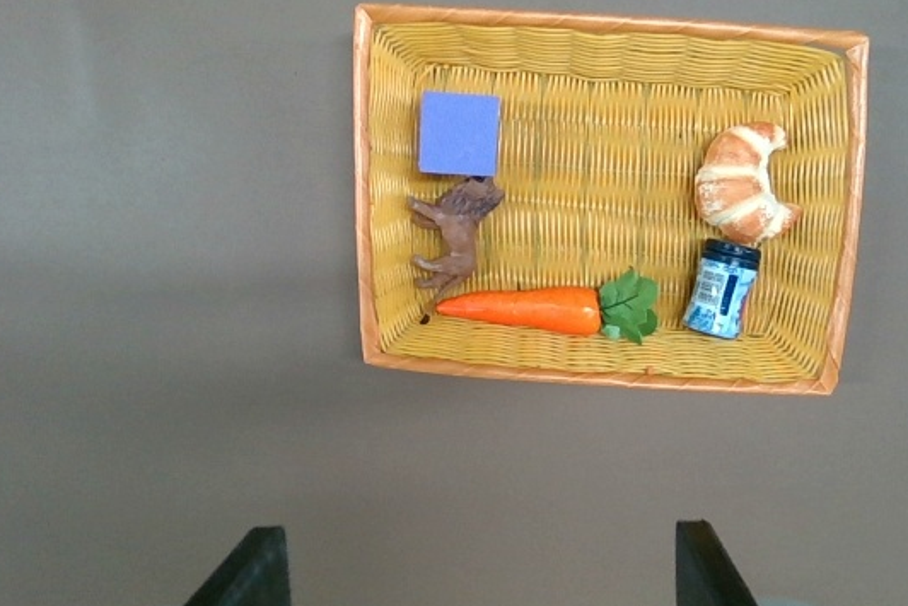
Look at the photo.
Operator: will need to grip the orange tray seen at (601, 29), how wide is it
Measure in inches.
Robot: It measures about 15.6 inches.
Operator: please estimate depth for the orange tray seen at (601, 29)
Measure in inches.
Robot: Maybe 19.4 inches.
